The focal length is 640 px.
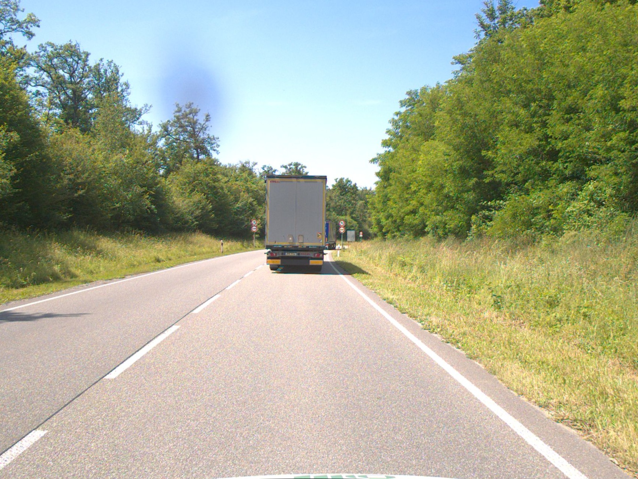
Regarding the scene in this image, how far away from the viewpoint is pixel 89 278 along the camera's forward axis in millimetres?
23466

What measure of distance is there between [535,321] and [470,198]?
19.7 meters

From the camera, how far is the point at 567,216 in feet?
69.7

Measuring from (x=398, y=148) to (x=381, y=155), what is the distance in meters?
6.86

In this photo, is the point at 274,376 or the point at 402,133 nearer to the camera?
the point at 274,376

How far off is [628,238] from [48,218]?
29.2m

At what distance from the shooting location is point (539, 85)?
24.3 m

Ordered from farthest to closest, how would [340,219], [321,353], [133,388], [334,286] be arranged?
[340,219] > [334,286] > [321,353] > [133,388]

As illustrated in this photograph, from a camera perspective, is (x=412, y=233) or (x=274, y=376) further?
(x=412, y=233)

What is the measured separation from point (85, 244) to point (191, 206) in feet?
130

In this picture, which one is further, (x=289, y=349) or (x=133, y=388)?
(x=289, y=349)

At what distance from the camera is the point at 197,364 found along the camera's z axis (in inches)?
302

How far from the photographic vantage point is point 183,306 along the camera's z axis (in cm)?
1398

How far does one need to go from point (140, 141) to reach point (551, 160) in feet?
139

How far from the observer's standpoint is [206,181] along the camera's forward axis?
78.6 metres

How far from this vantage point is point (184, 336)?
978 centimetres

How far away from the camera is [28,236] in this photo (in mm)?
31890

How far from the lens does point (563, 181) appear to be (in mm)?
23953

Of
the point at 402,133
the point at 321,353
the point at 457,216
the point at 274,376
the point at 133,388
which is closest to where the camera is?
the point at 133,388

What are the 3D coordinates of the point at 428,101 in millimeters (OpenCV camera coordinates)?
(8721, -10439, 51412)

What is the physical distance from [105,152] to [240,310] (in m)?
37.3

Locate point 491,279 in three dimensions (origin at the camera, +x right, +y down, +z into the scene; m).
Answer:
(4.20, 0.93, 15.71)

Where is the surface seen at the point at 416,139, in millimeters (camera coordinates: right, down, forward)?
(7336, -7196, 48441)
